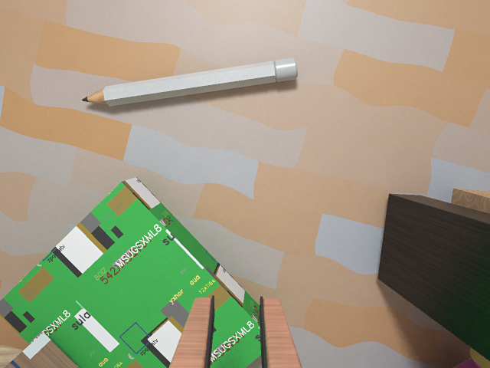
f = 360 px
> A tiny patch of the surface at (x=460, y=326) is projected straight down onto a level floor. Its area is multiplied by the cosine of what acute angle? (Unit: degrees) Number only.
76
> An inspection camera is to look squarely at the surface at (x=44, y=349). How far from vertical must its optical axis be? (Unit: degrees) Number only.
77
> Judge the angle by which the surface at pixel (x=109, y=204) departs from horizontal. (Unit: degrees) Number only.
0
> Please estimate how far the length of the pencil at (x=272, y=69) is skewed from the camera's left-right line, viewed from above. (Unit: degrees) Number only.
8
